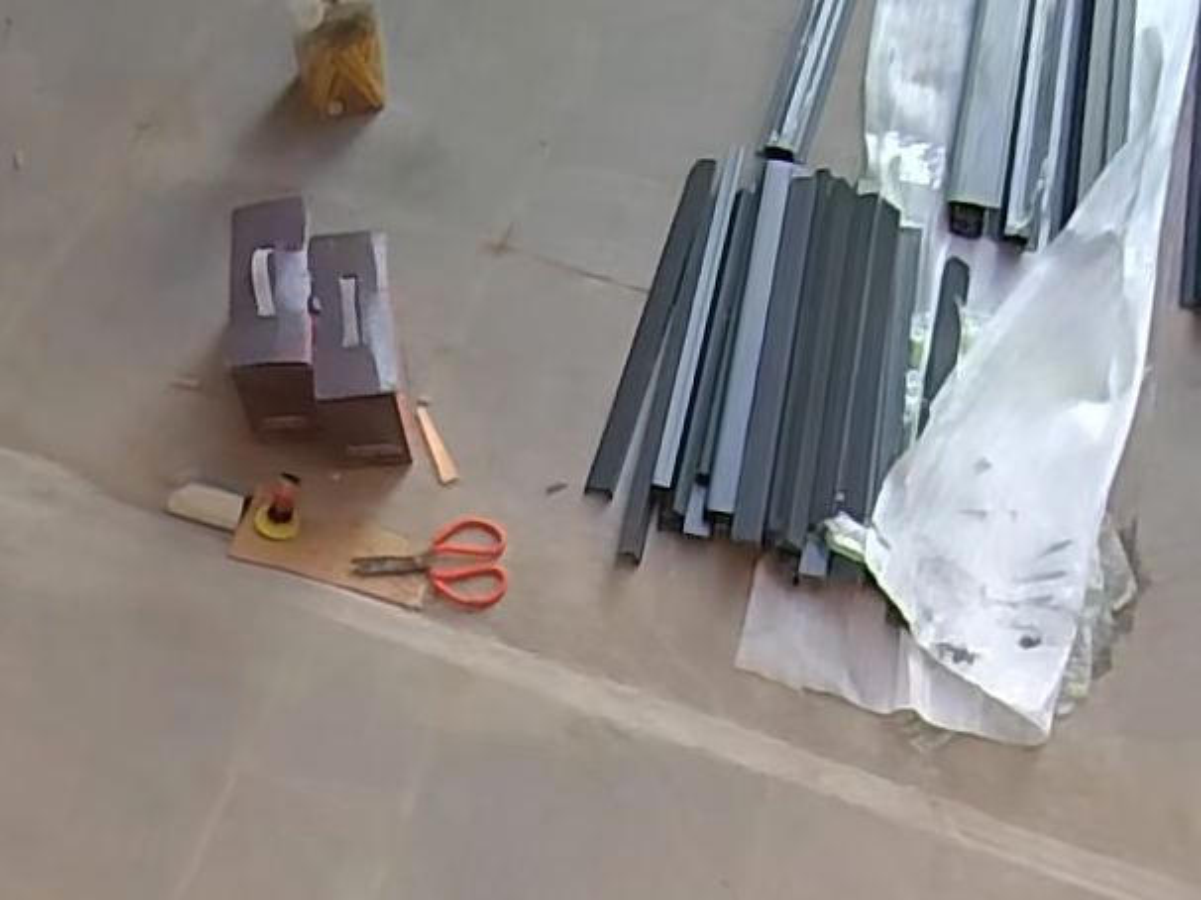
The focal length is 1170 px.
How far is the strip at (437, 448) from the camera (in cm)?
161.3
